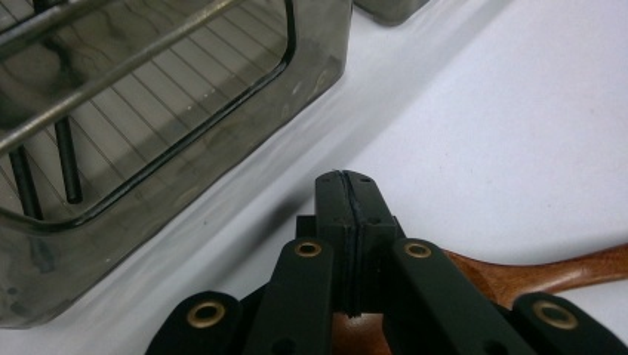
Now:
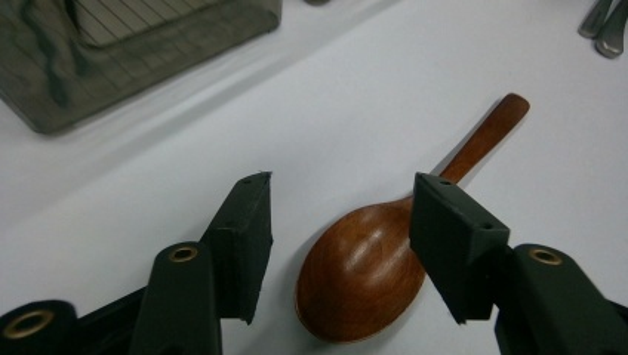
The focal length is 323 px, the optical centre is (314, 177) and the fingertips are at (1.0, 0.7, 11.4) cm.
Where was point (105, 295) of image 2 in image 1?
out of view
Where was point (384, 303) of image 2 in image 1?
out of view
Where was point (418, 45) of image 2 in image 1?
[556, 77]
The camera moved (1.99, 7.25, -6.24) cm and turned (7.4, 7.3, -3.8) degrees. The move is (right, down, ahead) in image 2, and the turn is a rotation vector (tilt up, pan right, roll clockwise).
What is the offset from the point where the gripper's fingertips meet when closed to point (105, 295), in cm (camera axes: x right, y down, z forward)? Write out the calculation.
Same point in image 1: out of view, so can't triangulate
Estimated depth ≈ 12.3 cm
Right of the camera = (x - centre x) · depth / focal length = (105 - 314) · 12.3 / 323 = -8.0 cm
Down from the camera = (y - centre y) · depth / focal length = (295 - 177) · 12.3 / 323 = 4.5 cm
Offset = (right, down, depth) - fingertips = (-8.0, 4.5, 12.3) - (1.0, 0.7, 11.4) = (-9.0, 3.8, 0.9) cm
Between the fingers? no
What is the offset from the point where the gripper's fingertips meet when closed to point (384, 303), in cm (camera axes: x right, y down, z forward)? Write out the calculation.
Same point in image 1: out of view, so can't triangulate
Estimated depth ≈ 10.8 cm
Right of the camera = (x - centre x) · depth / focal length = (384 - 314) · 10.8 / 323 = 2.3 cm
Down from the camera = (y - centre y) · depth / focal length = (303 - 177) · 10.8 / 323 = 4.2 cm
Offset = (right, down, depth) - fingertips = (2.3, 4.2, 10.8) - (1.0, 0.7, 11.4) = (1.3, 3.5, -0.6) cm
Between the fingers? no
